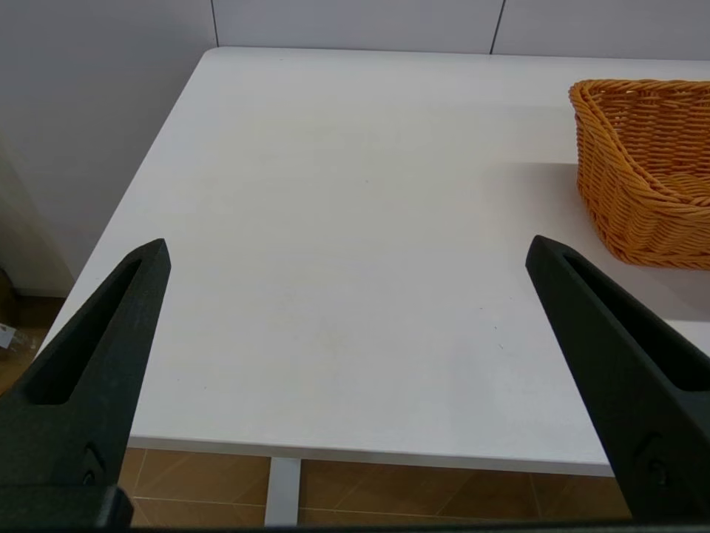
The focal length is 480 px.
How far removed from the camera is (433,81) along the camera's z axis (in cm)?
63.3

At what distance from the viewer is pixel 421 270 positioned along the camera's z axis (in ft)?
1.29

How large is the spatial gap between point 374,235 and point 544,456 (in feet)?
0.70

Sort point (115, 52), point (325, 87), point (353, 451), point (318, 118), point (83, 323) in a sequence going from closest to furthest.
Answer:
point (83, 323), point (353, 451), point (318, 118), point (325, 87), point (115, 52)

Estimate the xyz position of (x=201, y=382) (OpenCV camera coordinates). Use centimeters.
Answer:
(-10.1, 7.6, 30.4)

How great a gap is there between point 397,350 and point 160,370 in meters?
0.16

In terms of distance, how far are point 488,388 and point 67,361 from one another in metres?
0.28

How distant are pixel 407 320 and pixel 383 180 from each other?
0.17 m

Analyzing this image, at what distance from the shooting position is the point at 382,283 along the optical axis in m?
0.38

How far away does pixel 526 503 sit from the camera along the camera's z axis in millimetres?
909

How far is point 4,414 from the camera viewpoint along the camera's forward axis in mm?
66

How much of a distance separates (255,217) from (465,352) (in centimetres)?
21.4

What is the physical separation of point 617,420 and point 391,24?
681 mm

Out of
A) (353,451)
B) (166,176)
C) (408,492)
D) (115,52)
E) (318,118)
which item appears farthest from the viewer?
(408,492)

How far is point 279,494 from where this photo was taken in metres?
0.88

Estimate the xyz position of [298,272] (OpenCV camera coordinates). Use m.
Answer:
(-0.046, 0.004, 0.380)

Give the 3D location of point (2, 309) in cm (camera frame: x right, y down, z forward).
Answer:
(-84.6, 10.4, 107.7)

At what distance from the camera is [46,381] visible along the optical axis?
0.246 feet

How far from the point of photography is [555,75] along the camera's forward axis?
2.191 ft

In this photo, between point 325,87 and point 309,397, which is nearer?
point 309,397

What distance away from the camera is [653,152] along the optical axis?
48.4 centimetres

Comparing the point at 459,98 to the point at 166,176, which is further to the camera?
the point at 459,98

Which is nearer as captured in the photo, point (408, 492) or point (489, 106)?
point (489, 106)
